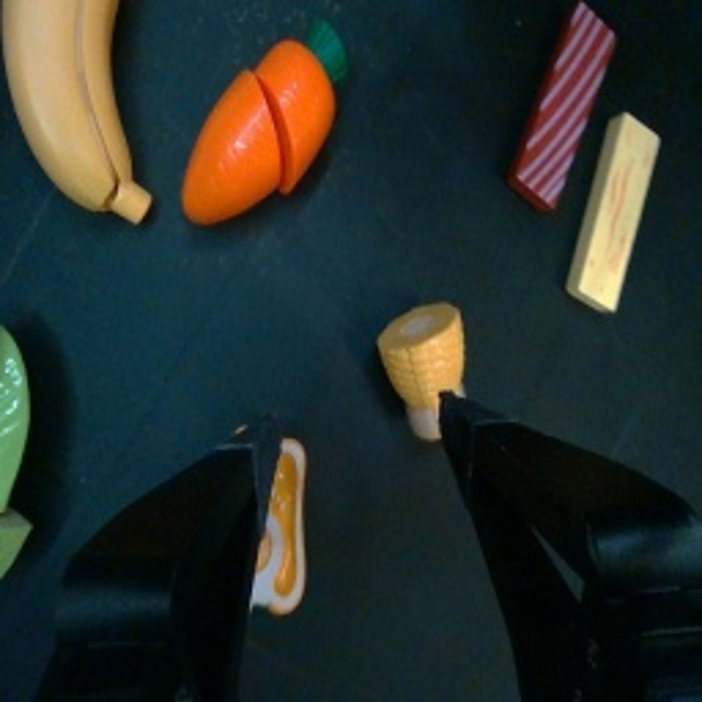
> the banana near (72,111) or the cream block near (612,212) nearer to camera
I'd say the banana.
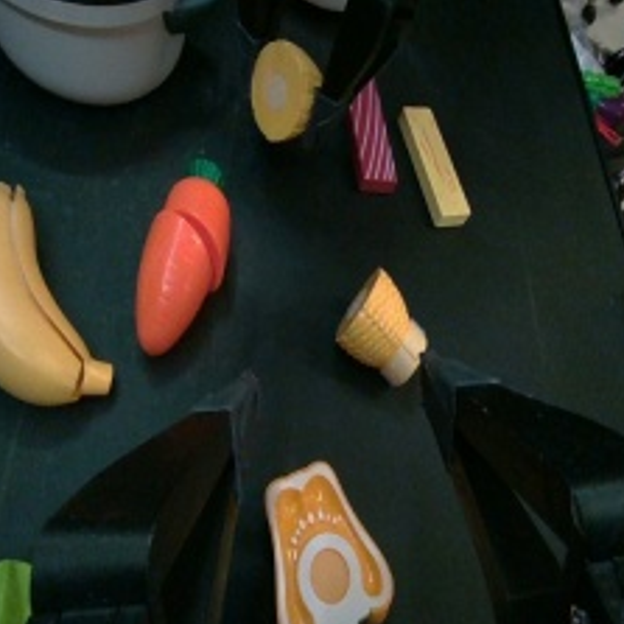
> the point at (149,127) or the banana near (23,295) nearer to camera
I'd say the banana near (23,295).
